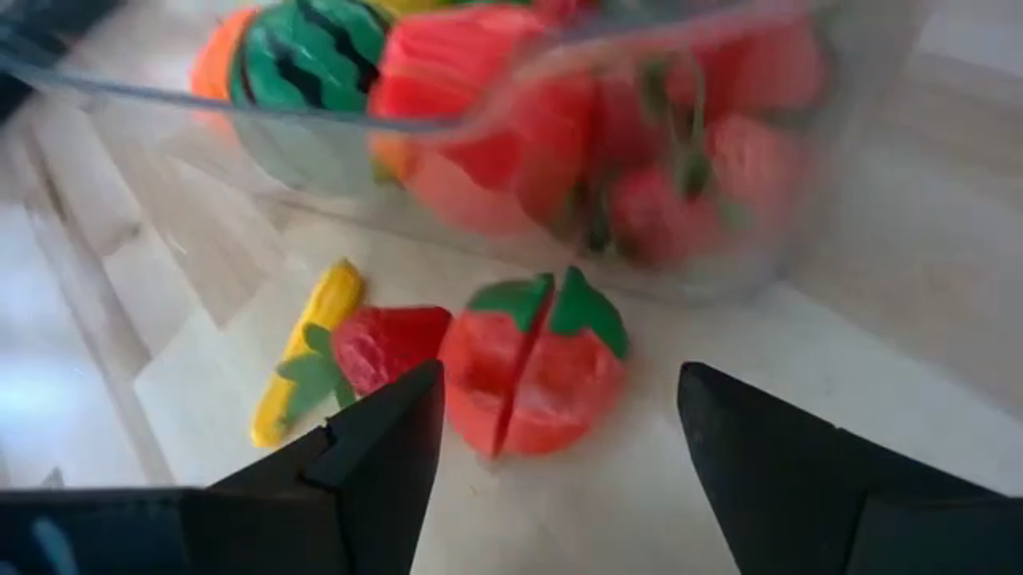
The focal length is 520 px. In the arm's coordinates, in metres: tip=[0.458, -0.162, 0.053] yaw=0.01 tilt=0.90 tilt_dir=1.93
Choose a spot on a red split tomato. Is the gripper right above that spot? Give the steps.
Red split tomato: pixel (536, 368)
Going straight down, the gripper lands at: (563, 382)
Error right in the picture ≈ -0.005 m
Error up in the picture ≈ 0.003 m
Picture right, in the arm's axes = (cos(yaw), sin(yaw)) = (cos(0.01), sin(0.01)) = (1.000, 0.010)
Picture up, in the arm's axes = (-sin(yaw), cos(yaw)) = (-0.010, 1.000)
Move = error right × picture right + error up × picture up = -0.005 × (1.000, 0.010) + 0.003 × (-0.010, 1.000) = (-0.005, 0.003) m
New position = tip + move = (0.458, -0.162) + (-0.005, 0.003) = (0.453, -0.159) m
Length of the move = √((-0.005)² + 0.003²) = 0.006 m
Lined up (within 0.02 m)? 0.006 < 0.02, so yes
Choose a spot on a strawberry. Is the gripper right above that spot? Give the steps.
Strawberry: pixel (384, 345)
Going straight down, the gripper lands at: (563, 382)
Error right in the picture ≈ -0.053 m
Error up in the picture ≈ 0.020 m
Picture right, in the arm's axes = (cos(yaw), sin(yaw)) = (cos(0.01), sin(0.01)) = (1.000, 0.010)
Picture up, in the arm's axes = (-sin(yaw), cos(yaw)) = (-0.010, 1.000)
Move = error right × picture right + error up × picture up = -0.053 × (1.000, 0.010) + 0.020 × (-0.010, 1.000) = (-0.053, 0.019) m
New position = tip + move = (0.458, -0.162) + (-0.053, 0.019) = (0.405, -0.143) m
Length of the move = √((-0.053)² + 0.019²) = 0.056 m
Lined up (within 0.02 m)? 0.056 ≥ 0.02, so no
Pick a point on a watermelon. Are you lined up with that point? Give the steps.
Watermelon: pixel (312, 47)
Going straight down, the gripper lands at: (563, 382)
Error right in the picture ≈ -0.056 m
Error up in the picture ≈ 0.092 m
Picture right, in the arm's axes = (cos(yaw), sin(yaw)) = (cos(0.01), sin(0.01)) = (1.000, 0.010)
Picture up, in the arm's axes = (-sin(yaw), cos(yaw)) = (-0.010, 1.000)
Move = error right × picture right + error up × picture up = -0.056 × (1.000, 0.010) + 0.092 × (-0.010, 1.000) = (-0.057, 0.091) m
New position = tip + move = (0.458, -0.162) + (-0.057, 0.091) = (0.401, -0.071) m
Length of the move = √((-0.057)² + 0.091²) = 0.107 m
Lined up (within 0.02 m)? 0.107 ≥ 0.02, so no
